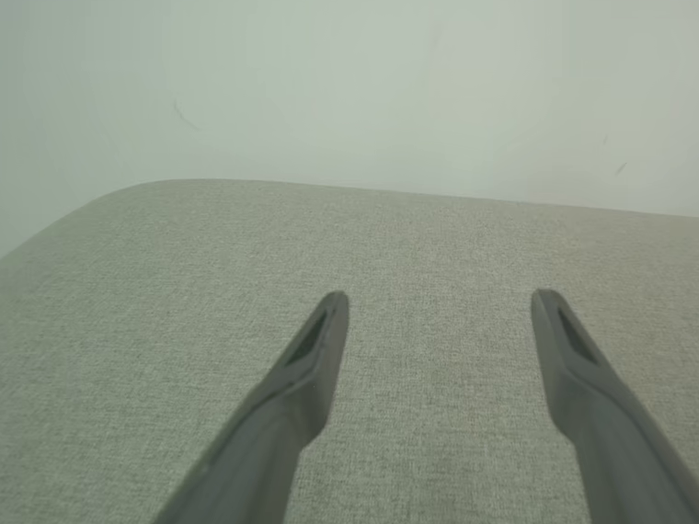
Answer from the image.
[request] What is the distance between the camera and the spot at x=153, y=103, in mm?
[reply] 629 mm
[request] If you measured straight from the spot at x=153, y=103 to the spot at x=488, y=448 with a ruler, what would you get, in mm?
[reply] 608 mm
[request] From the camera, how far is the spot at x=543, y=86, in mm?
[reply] 533 mm
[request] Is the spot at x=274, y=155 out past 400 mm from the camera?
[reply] yes
